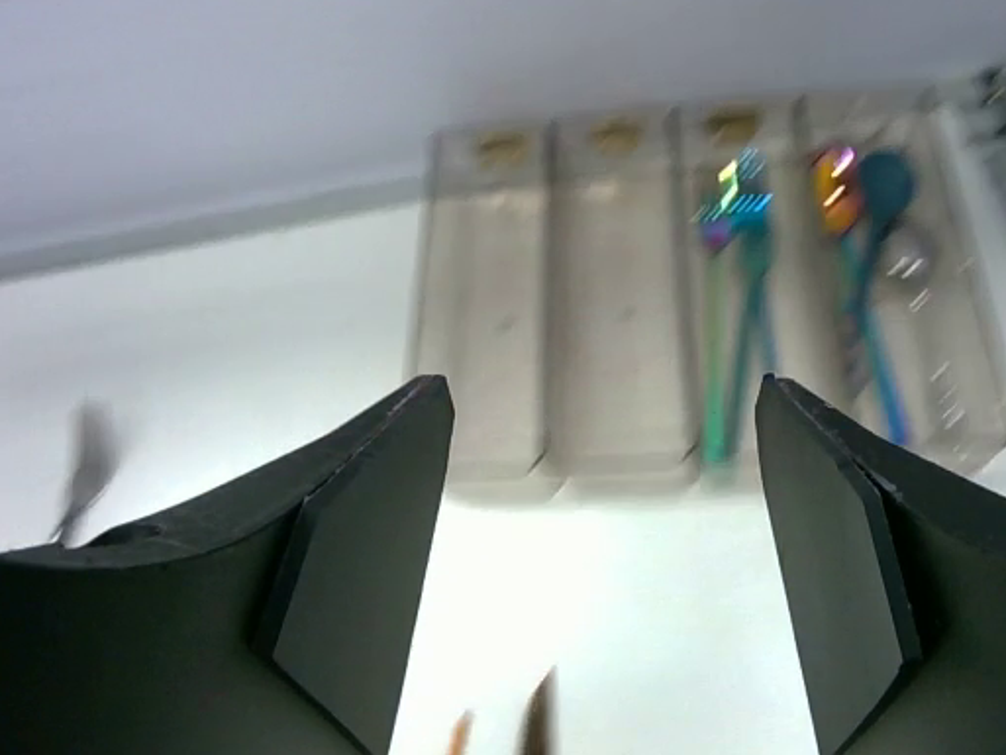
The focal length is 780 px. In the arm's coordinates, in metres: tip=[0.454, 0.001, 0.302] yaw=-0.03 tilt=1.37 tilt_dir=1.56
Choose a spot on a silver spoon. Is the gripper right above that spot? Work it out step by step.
Silver spoon: at (908, 253)
Where the gripper would land: (678, 599)
Offset right in the picture ≈ 0.153 m
Offset up in the picture ≈ 0.198 m
Picture right, in the arm's axes = (cos(yaw), sin(yaw)) = (cos(-0.03), sin(-0.03)) = (1.000, -0.030)
Picture up, in the arm's axes = (-sin(yaw), cos(yaw)) = (0.030, 1.000)
Move = offset right · picture right + offset up · picture up = 0.153 · (1.000, -0.030) + 0.198 · (0.030, 1.000) = (0.159, 0.193) m
Target = tip + move = (0.454, 0.001) + (0.159, 0.193) = (0.613, 0.194) m
Distance to move = √(0.159² + 0.193²) = 0.250 m
Lined up (within 0.02 m)? 0.250 ≥ 0.02, so no
